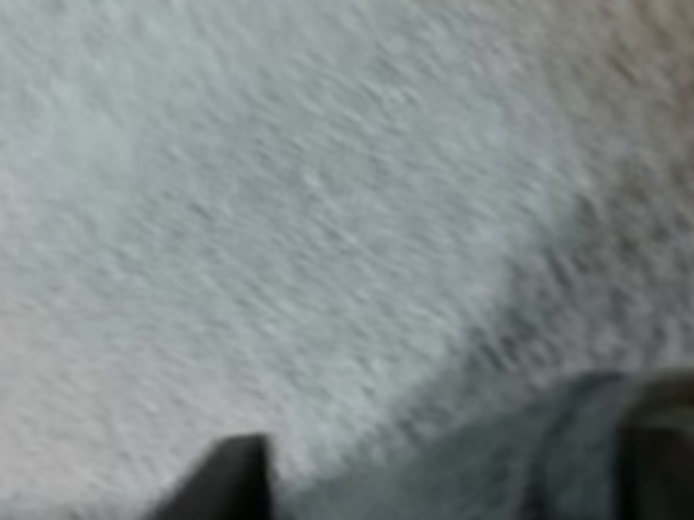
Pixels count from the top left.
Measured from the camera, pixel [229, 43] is 9.8 inches away.
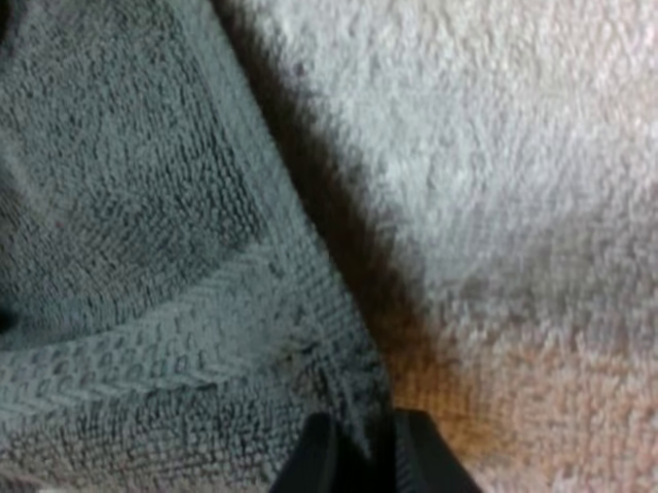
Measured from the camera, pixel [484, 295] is 5.5 inches away.
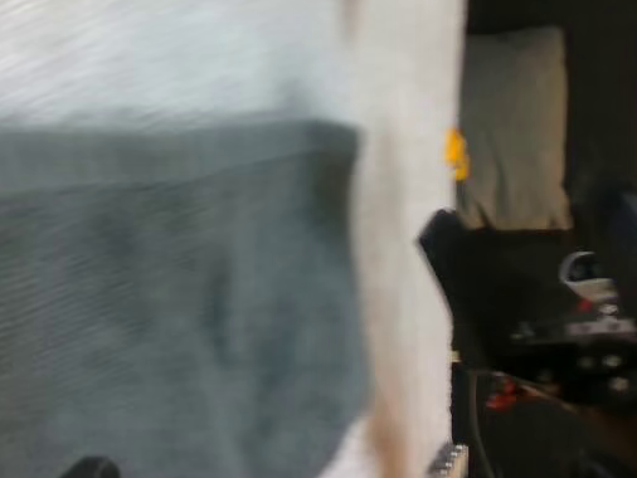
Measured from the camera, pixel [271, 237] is 12.1 inches away.
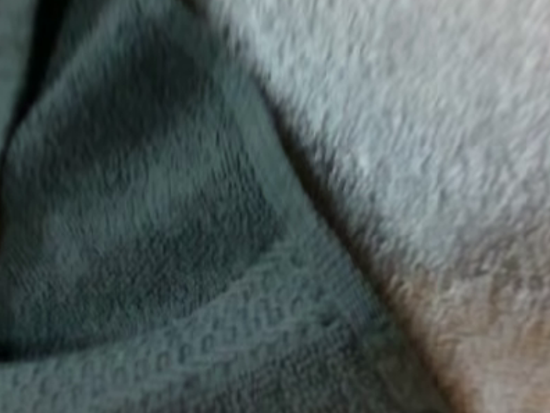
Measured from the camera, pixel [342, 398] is 7.8 inches away.
